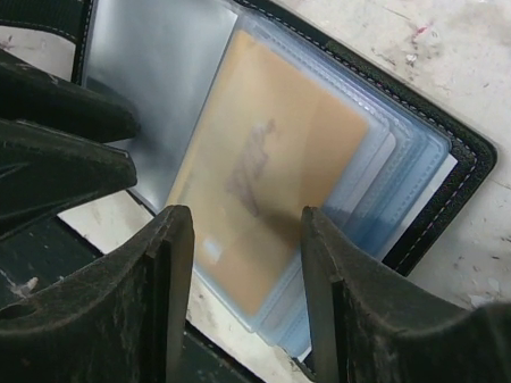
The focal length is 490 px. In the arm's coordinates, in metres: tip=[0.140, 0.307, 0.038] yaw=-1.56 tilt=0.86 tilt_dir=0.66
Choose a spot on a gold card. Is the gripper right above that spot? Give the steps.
Gold card: pixel (278, 134)
Where the gripper would land: (277, 202)
Offset right in the picture: about 0.001 m
Offset up in the picture: about 0.022 m
Picture right, in the arm's axes = (cos(yaw), sin(yaw)) = (cos(-1.56), sin(-1.56)) = (0.011, -1.000)
Picture up, in the arm's axes = (-sin(yaw), cos(yaw)) = (1.000, 0.011)
Move = offset right * picture right + offset up * picture up = 0.001 * (0.011, -1.000) + 0.022 * (1.000, 0.011) = (0.022, -0.001) m
Goal = tip + move = (0.140, 0.307) + (0.022, -0.001) = (0.162, 0.306) m
Distance to move = sqrt(0.022^2 + (-0.001)^2) = 0.022 m
Lined up (within 0.02 m)? 0.022 >= 0.02, so no
